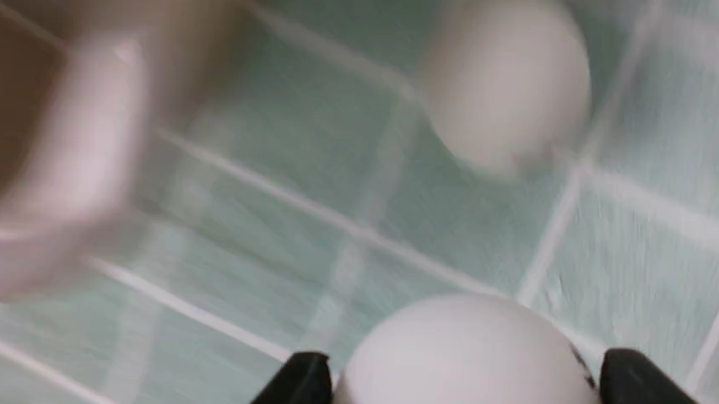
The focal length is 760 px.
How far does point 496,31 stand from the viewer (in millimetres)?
172

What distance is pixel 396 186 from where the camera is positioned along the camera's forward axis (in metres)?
0.216

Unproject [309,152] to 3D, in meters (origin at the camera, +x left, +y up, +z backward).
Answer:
(0.014, 0.014, -0.221)

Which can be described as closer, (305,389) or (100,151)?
(305,389)

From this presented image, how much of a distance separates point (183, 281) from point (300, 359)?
0.127m

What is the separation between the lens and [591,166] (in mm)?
203

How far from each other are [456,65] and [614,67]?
51mm

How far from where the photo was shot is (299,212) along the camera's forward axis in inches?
8.79

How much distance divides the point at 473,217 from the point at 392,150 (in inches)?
1.16

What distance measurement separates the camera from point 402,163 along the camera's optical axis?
8.47 inches

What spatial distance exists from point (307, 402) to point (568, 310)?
12.6 cm

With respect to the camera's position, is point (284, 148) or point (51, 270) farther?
point (284, 148)

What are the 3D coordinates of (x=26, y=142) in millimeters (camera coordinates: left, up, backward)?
(83, 15, -202)

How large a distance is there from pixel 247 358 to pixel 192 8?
102 mm

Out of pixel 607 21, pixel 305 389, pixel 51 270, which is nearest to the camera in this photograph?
pixel 305 389

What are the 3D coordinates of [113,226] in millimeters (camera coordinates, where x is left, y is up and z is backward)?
(72, -7, -237)

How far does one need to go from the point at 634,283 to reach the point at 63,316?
0.555 ft

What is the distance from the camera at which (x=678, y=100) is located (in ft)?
0.644

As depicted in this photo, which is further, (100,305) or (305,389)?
(100,305)

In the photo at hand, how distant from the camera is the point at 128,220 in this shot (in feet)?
0.772

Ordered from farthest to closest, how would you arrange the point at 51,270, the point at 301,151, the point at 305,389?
the point at 301,151 > the point at 51,270 > the point at 305,389

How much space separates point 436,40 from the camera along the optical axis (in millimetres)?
209

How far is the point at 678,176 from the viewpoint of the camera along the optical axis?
198 mm
